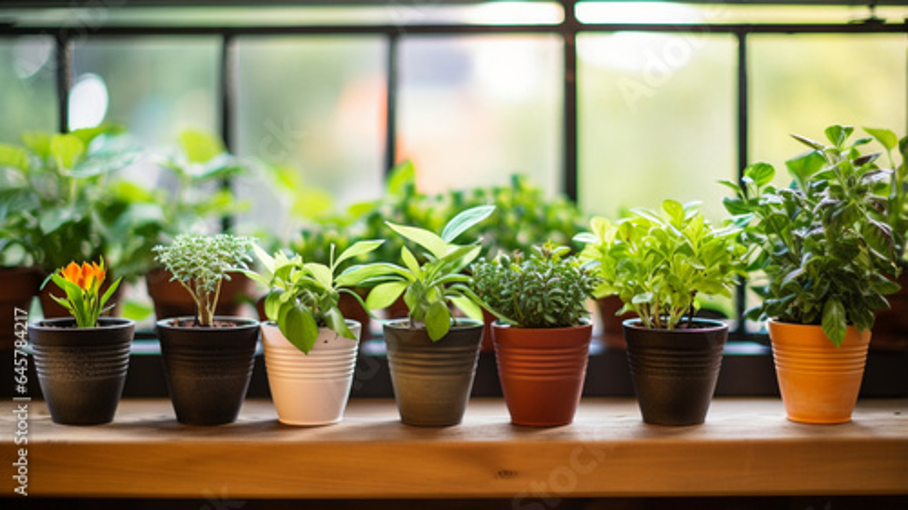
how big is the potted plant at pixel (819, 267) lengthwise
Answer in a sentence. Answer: The longest measurement of the potted plant at pixel (819, 267) is around 1.0ft.
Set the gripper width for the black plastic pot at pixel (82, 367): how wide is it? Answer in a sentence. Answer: For the black plastic pot at pixel (82, 367), the width is 0.3ft.
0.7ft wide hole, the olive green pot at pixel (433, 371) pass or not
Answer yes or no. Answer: Yes.
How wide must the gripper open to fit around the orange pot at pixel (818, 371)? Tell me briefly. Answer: Edge to edge, the orange pot at pixel (818, 371) spans 0.3ft.
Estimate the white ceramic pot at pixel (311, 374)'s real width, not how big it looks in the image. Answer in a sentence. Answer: From the image, the width of the white ceramic pot at pixel (311, 374) is estimated at 0.3ft.
